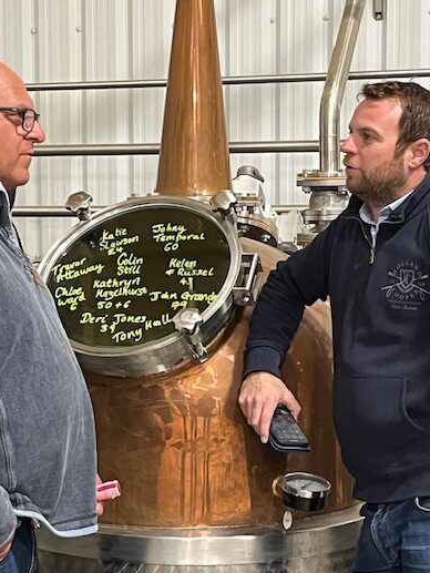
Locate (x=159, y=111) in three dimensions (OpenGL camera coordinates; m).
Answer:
(-0.20, 0.63, -3.34)

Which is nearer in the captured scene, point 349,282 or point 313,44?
point 349,282

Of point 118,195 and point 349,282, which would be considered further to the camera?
point 118,195

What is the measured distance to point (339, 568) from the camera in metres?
1.87

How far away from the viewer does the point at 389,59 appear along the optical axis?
3128 mm

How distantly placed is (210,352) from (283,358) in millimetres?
144

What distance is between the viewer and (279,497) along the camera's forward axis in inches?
70.4

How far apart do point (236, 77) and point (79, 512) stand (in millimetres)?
2078

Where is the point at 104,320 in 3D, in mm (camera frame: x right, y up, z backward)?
(-220, -69, -1857)

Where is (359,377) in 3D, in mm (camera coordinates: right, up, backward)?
(251, -157, -1617)

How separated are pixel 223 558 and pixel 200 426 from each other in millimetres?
249

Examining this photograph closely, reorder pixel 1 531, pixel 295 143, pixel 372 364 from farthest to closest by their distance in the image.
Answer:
1. pixel 295 143
2. pixel 372 364
3. pixel 1 531

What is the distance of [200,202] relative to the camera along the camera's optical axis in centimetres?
203

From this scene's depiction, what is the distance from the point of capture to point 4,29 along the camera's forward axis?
3.48m

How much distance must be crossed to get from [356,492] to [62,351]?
629mm

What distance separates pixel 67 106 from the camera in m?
3.43

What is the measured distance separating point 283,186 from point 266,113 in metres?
0.26

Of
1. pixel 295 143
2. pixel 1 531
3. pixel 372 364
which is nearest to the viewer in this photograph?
pixel 1 531

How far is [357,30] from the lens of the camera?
265cm

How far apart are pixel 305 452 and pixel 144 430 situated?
1.01 ft

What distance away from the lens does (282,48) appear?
322cm

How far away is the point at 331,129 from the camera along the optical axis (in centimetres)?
242

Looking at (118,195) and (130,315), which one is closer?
(130,315)
